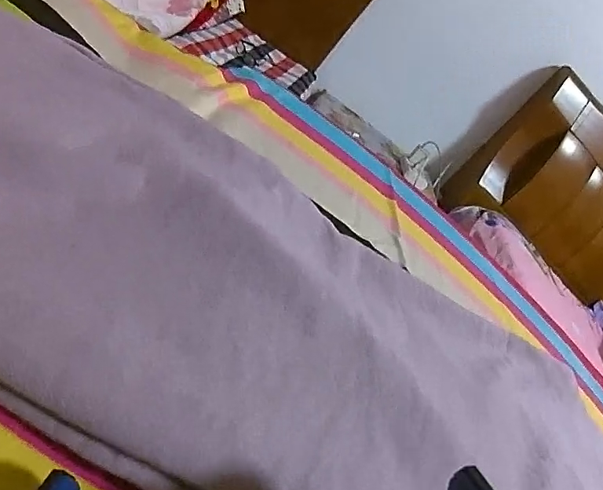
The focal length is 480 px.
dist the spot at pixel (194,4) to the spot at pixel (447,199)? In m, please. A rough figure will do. 1.12 m
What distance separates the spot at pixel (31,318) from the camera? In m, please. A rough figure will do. 0.13 m
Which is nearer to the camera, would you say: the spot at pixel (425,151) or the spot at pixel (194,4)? the spot at pixel (194,4)
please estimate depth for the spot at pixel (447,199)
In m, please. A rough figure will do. 1.73 m
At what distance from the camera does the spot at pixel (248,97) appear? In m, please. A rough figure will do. 0.44 m
